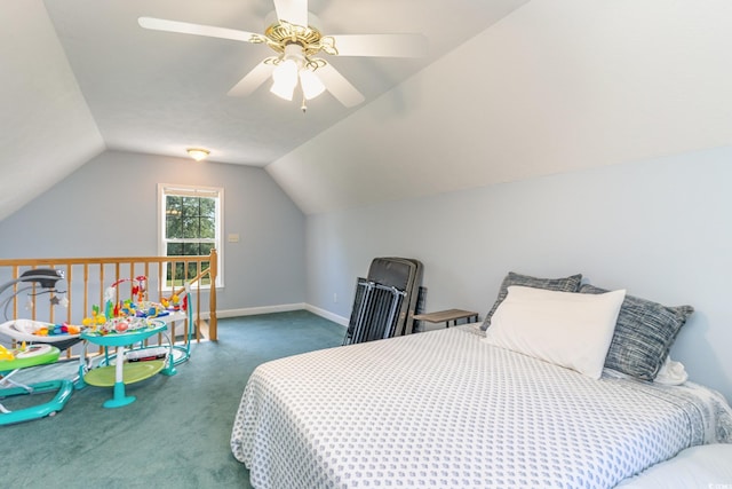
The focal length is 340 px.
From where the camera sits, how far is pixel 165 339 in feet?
15.0

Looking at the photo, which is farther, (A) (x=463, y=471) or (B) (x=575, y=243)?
(B) (x=575, y=243)

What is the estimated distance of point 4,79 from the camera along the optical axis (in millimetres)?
1961

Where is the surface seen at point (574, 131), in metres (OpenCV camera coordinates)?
(1.32, -0.71, 2.17)

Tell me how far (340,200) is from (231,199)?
72.9 inches

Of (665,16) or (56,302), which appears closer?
(665,16)

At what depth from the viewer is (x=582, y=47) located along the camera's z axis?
5.80ft

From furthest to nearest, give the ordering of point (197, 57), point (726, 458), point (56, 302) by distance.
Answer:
point (56, 302) → point (197, 57) → point (726, 458)

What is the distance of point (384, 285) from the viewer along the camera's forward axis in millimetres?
3877

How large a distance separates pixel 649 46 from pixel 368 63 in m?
1.52

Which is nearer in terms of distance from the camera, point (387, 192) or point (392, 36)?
point (392, 36)

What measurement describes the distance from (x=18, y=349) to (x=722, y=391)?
4.33m

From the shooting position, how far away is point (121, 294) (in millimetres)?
4703

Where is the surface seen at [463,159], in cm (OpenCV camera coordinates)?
(83, -72, 294)

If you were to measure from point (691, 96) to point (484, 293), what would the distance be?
187 centimetres

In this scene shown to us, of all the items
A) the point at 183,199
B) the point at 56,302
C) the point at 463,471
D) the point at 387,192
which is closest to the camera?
the point at 463,471

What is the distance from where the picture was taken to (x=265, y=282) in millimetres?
5789

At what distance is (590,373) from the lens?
1.71m

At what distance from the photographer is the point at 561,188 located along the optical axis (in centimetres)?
247

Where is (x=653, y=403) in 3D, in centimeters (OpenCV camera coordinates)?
(119, 66, 143)

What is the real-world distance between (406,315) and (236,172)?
3.66m

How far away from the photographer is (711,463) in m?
1.19

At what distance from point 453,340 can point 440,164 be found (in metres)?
1.63
